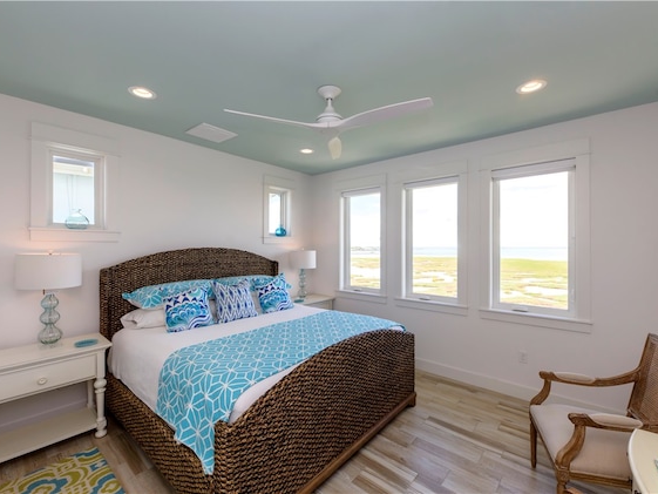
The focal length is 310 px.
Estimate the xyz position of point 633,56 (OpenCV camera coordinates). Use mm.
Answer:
(1784, -1109, 1785)

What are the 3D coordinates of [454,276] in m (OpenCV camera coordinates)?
(1.43, 0.33, 3.48)

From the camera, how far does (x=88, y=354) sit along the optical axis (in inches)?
91.1

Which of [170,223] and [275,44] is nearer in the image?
[275,44]

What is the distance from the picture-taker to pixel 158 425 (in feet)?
6.19

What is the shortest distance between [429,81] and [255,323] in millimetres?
2342

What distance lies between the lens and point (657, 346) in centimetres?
179

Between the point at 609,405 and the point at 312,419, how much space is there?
8.44 feet

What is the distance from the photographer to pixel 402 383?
8.85ft

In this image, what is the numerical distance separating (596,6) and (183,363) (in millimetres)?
2799

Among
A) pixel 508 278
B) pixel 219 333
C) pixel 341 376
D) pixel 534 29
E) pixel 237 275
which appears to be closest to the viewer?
pixel 534 29

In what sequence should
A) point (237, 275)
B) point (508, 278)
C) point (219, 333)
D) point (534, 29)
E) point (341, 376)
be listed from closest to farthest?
1. point (534, 29)
2. point (341, 376)
3. point (219, 333)
4. point (508, 278)
5. point (237, 275)

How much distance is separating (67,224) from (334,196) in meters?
3.03

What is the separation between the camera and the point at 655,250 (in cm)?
237

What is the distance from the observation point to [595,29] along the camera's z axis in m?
1.56

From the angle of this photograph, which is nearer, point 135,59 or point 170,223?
point 135,59

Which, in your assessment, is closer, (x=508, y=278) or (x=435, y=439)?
(x=435, y=439)

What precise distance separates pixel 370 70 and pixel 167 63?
1.24m

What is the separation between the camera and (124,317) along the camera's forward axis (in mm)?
2720

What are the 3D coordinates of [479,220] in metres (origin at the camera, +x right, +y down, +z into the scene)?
(1.58, -0.28, 3.23)

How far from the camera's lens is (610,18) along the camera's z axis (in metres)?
1.48

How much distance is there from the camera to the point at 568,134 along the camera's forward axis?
2.70 metres

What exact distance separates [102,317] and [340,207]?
3014mm
